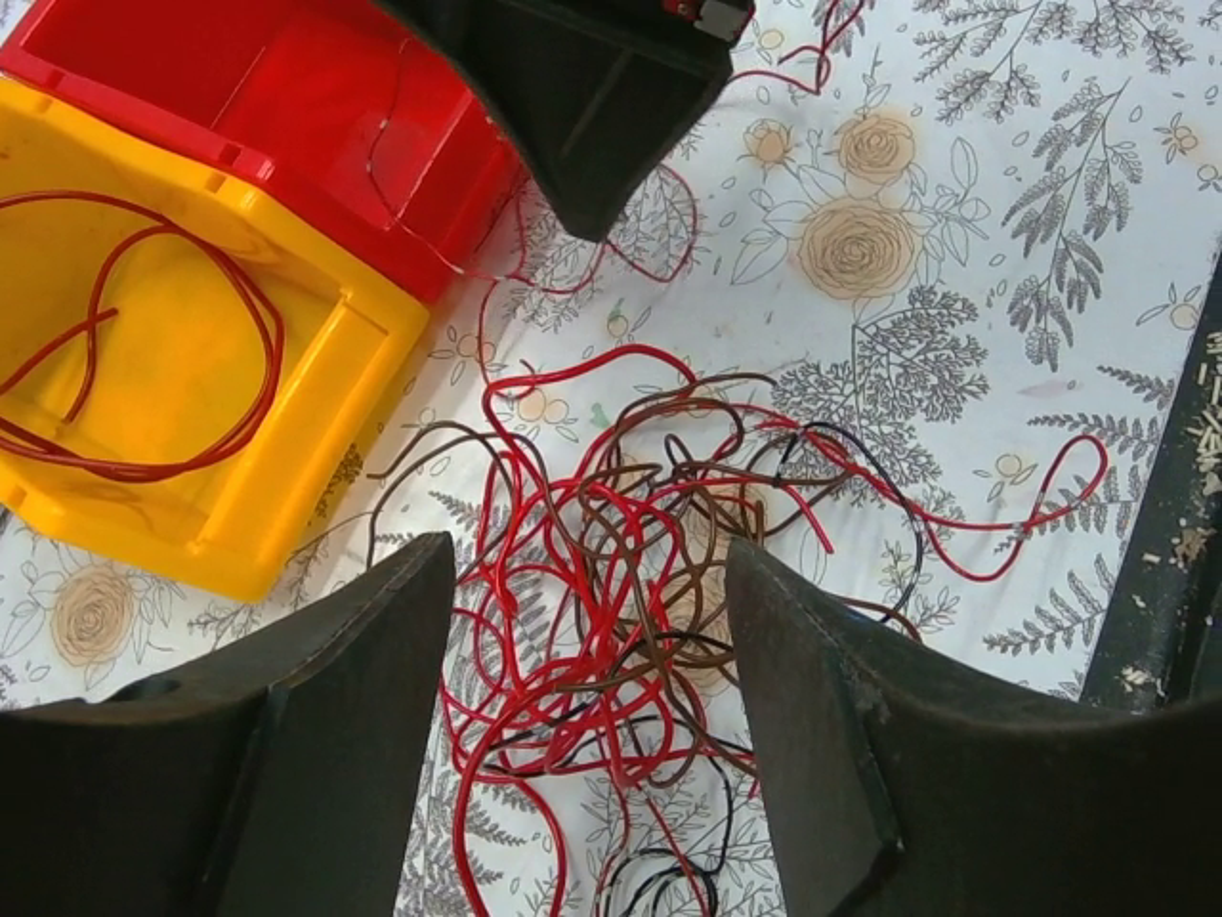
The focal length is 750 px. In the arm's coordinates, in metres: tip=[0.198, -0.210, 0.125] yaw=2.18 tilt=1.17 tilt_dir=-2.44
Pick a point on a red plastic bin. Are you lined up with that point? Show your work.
Red plastic bin: pixel (277, 94)
Going straight down, the gripper lands at: (646, 596)
Gap right in the image ≈ -0.171 m
Gap up in the image ≈ 0.233 m
Image right, in the arm's axes = (cos(yaw), sin(yaw)) = (cos(2.18), sin(2.18)) = (-0.572, 0.820)
Image up, in the arm's axes = (-sin(yaw), cos(yaw)) = (-0.820, -0.572)
Move = gap right × image right + gap up × image up = -0.171 × (-0.572, 0.820) + 0.233 × (-0.820, -0.572) = (-0.093, -0.273) m
Target = tip + move = (0.198, -0.210) + (-0.093, -0.273) = (0.105, -0.483) m
Length of the move = √((-0.093)² + (-0.273)²) = 0.288 m
Lined up (within 0.02 m)? 0.288 ≥ 0.02, so no
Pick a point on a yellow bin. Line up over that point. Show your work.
Yellow bin: pixel (180, 352)
Going straight down, the gripper lands at: (646, 596)
Gap right in the image ≈ -0.203 m
Gap up in the image ≈ 0.109 m
Image right, in the arm's axes = (cos(yaw), sin(yaw)) = (cos(2.18), sin(2.18)) = (-0.572, 0.820)
Image up, in the arm's axes = (-sin(yaw), cos(yaw)) = (-0.820, -0.572)
Move = gap right × image right + gap up × image up = -0.203 × (-0.572, 0.820) + 0.109 × (-0.820, -0.572) = (0.027, -0.229) m
Target = tip + move = (0.198, -0.210) + (0.027, -0.229) = (0.225, -0.439) m
Length of the move = √(0.027² + (-0.229)²) = 0.231 m
Lined up to begin with (within 0.02 m)? 0.231 ≥ 0.02, so no
